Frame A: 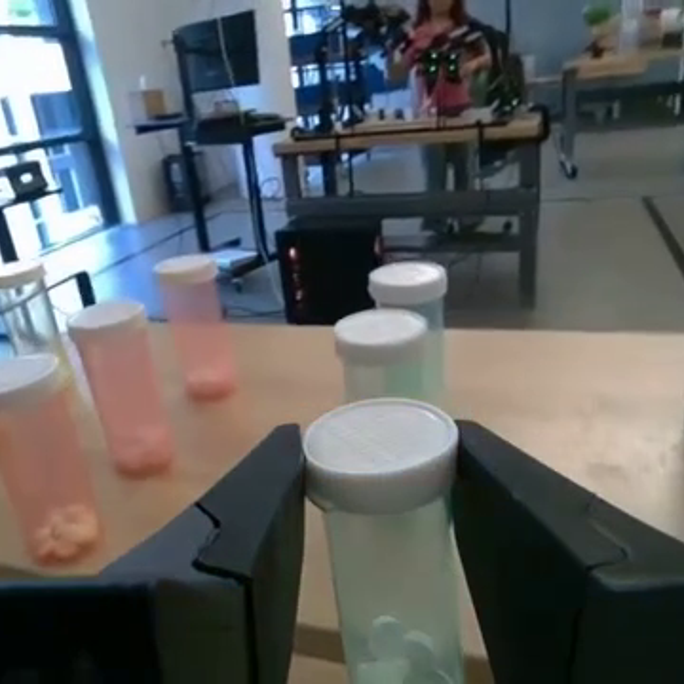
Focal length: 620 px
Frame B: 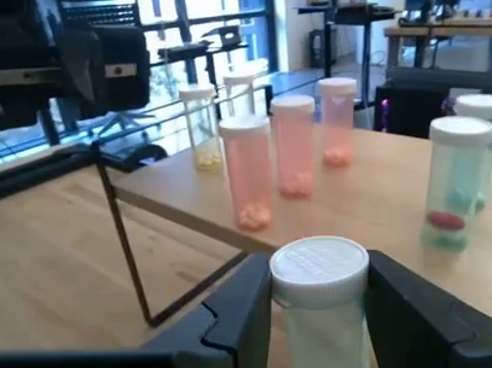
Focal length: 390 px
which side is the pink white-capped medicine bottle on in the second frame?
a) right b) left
a
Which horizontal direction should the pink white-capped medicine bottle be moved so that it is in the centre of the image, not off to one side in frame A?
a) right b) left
a
